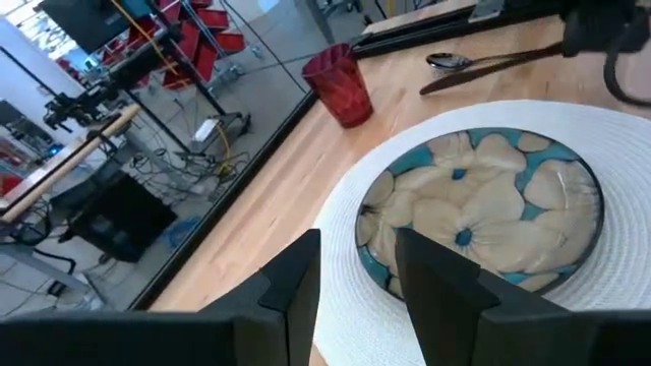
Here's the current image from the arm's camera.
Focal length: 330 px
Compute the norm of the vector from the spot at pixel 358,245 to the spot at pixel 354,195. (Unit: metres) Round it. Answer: I get 0.10 m.
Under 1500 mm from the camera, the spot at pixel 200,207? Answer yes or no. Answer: No.
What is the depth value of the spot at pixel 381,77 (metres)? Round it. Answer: Roughly 0.63 m.
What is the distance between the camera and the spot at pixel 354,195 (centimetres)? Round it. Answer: 43 cm.
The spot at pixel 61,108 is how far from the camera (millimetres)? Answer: Close to 2274 mm.
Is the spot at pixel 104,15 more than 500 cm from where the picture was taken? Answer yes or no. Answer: No.
